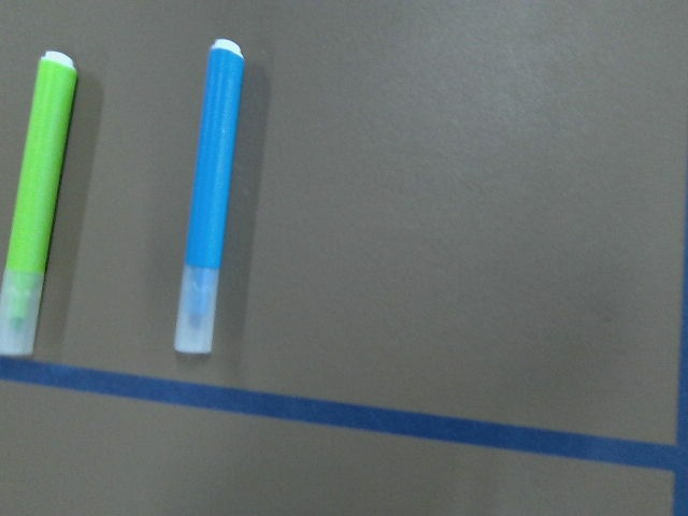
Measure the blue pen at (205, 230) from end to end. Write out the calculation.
Real size ≈ 13.3 cm
Opposite edges: (191, 353), (228, 40)
Size in pixels = √((228 − 191)² + (353 − 40)²) = 315 px
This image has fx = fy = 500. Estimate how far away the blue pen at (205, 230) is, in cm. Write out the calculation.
Depth = focal length × real size / size in pixels = 500 × 13.3 / 315 = 21.1 cm
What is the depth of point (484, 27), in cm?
22.1
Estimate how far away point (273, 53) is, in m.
0.226
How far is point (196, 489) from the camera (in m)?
0.210
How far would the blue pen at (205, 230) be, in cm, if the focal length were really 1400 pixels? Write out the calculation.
Depth = focal length × real size / size in pixels = 1400 × 13.3 / 315 = 59.1 cm
